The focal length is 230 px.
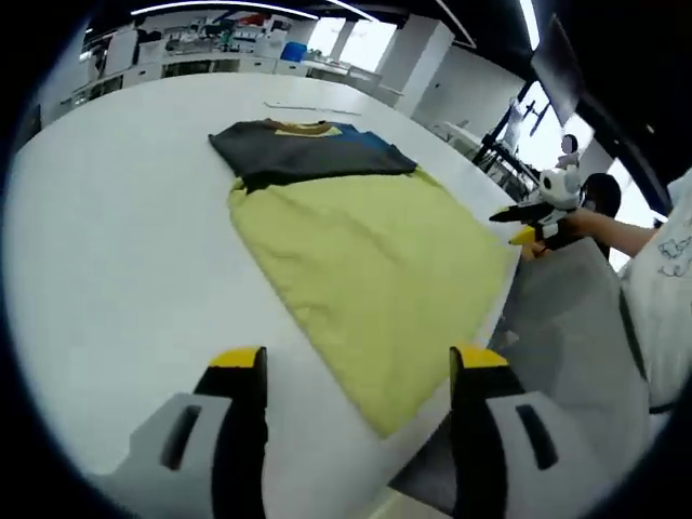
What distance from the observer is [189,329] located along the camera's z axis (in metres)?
0.112

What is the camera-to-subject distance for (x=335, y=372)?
0.444ft

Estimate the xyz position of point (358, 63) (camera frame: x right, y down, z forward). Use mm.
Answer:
(54, -4668, 4086)

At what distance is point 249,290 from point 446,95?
538.5 cm

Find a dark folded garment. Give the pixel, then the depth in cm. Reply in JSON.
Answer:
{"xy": [308, 150], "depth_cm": 29.7}

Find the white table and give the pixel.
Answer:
[119,239]

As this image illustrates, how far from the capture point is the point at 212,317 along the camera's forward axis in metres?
0.124

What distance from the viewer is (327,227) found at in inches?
8.42

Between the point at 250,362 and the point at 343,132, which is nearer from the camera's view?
the point at 250,362

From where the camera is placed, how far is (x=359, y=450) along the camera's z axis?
0.104m

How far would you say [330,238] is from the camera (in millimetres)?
207

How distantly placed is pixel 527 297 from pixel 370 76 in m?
2.935

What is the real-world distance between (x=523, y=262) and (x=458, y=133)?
2.153 metres

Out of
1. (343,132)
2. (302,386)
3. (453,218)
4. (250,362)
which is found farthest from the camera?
(343,132)

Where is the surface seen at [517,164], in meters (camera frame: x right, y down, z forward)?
(0.709, -0.402, 0.766)

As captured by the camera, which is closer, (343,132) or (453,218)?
(453,218)

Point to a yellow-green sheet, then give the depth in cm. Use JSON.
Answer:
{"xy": [357, 270], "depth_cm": 19.6}

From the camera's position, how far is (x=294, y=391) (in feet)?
0.385

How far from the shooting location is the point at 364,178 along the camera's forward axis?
0.309 meters

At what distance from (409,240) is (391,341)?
126 mm
